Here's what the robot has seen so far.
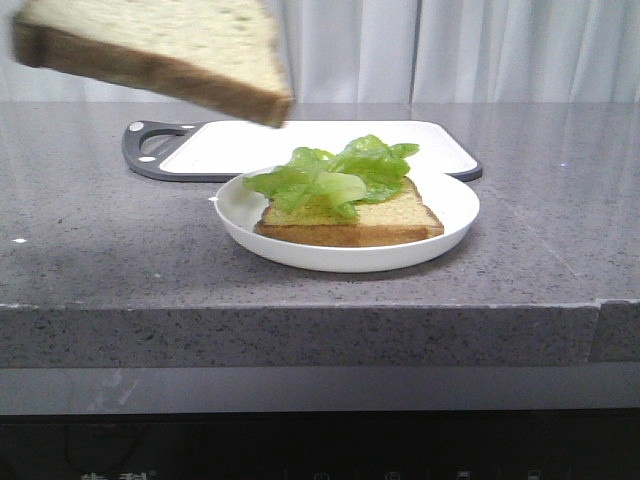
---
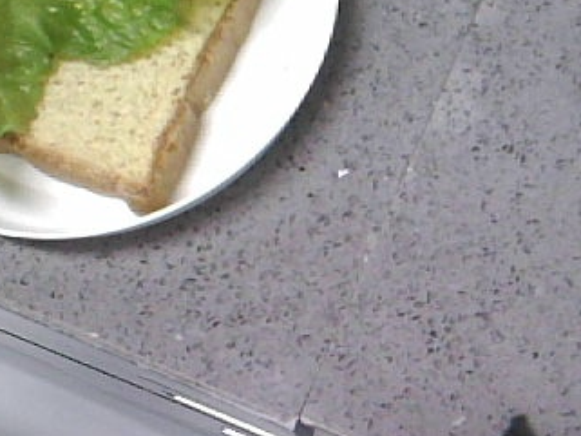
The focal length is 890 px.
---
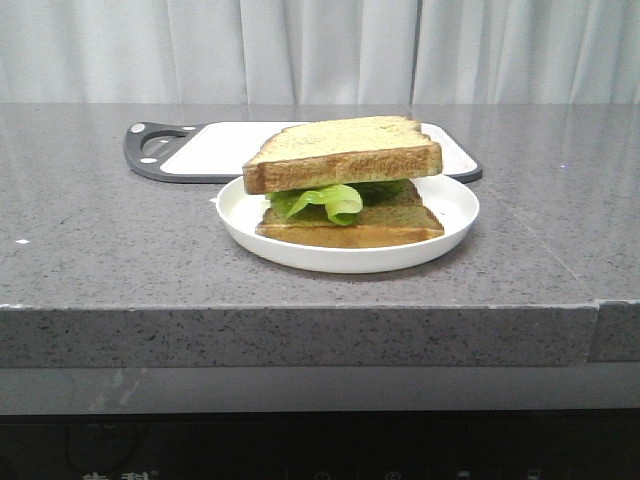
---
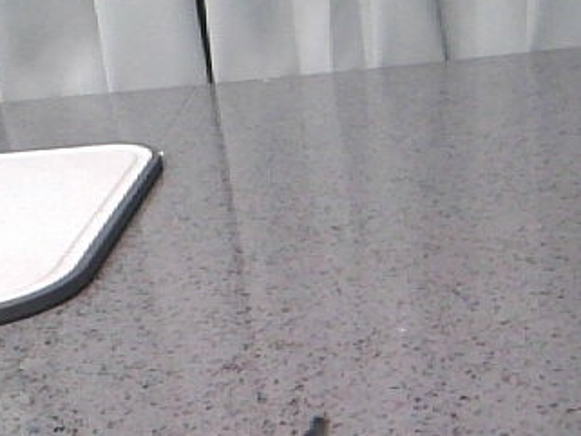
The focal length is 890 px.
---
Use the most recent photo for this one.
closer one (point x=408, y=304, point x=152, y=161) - point x=408, y=304
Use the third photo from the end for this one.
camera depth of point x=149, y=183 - 30cm
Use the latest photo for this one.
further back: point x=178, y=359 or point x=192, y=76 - point x=192, y=76
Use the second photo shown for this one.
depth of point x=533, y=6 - 33cm
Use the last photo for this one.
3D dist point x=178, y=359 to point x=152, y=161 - 24cm
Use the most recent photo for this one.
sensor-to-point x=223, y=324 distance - 36cm
